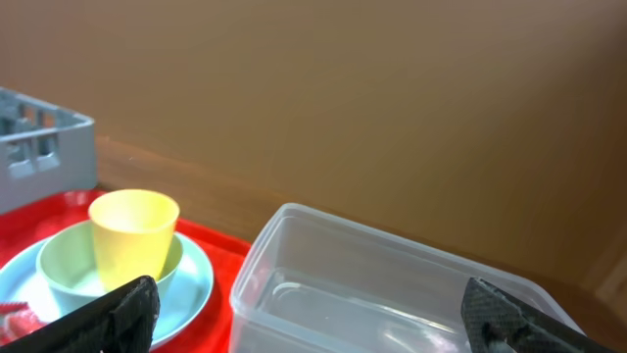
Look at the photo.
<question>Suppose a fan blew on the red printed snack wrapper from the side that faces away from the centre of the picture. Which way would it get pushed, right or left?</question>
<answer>right</answer>
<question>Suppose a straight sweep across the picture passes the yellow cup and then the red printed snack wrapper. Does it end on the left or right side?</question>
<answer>left</answer>
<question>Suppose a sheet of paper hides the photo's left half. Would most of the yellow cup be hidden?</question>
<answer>yes</answer>
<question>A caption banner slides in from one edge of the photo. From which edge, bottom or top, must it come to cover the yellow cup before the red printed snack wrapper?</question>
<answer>top</answer>
